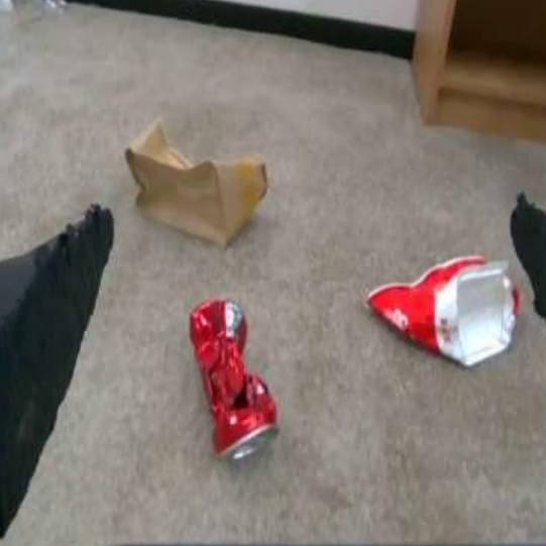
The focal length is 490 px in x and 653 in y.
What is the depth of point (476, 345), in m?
0.52
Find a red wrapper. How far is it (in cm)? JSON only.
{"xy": [231, 376], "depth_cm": 41.4}
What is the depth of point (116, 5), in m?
1.30
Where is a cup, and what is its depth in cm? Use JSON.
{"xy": [452, 312], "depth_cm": 50.0}
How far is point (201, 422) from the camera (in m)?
0.45
